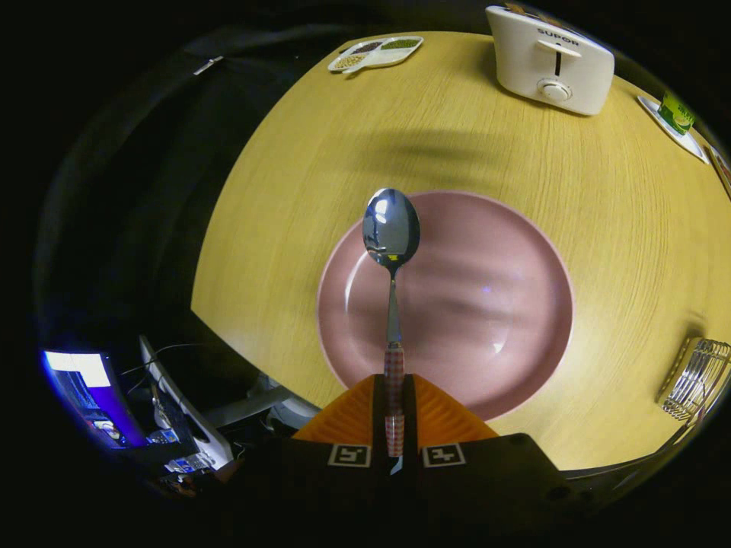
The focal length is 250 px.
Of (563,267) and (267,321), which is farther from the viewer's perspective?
(267,321)

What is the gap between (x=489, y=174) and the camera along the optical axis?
190 mm

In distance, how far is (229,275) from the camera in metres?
0.325

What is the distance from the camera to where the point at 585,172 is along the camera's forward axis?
146 mm

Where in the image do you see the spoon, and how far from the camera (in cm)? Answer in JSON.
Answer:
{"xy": [391, 259], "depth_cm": 18.4}

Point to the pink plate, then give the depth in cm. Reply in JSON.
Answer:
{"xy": [498, 304], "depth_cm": 17.5}

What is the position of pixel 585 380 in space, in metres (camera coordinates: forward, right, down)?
(0.132, 0.187, 0.106)

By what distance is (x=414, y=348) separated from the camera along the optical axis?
7.96 inches

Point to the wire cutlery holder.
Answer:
[700, 377]

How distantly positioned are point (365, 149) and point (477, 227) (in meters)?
0.163

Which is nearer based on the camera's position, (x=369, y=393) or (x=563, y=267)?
(x=369, y=393)

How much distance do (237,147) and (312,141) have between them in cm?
65.1

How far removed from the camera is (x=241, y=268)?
313 millimetres

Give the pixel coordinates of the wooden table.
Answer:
(635, 228)

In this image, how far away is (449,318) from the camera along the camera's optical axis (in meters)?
0.192

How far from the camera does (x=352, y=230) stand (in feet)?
0.690

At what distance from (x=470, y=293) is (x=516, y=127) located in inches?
8.07

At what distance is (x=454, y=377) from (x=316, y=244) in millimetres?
201

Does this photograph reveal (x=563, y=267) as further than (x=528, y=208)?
No

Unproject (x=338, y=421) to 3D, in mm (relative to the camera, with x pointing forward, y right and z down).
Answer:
(88, -14, 71)

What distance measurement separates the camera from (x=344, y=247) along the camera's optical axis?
216 millimetres
